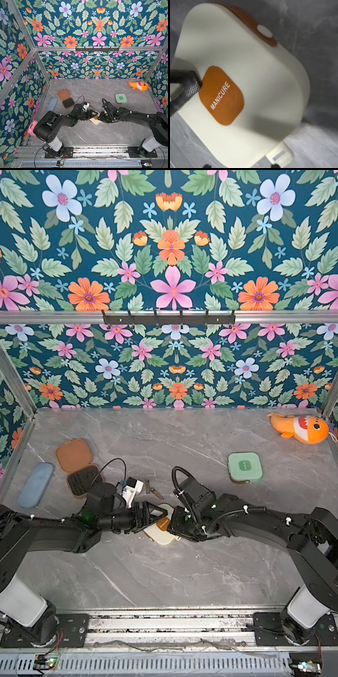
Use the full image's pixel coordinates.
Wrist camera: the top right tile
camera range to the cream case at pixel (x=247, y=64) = 10.3 centimeters
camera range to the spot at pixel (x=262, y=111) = 10.4 centimeters
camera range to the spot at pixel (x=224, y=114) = 11.8 centimeters
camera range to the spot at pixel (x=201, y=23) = 10.7 centimeters
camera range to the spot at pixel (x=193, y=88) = 12.0 centimeters
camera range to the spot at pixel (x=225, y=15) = 10.0 centimeters
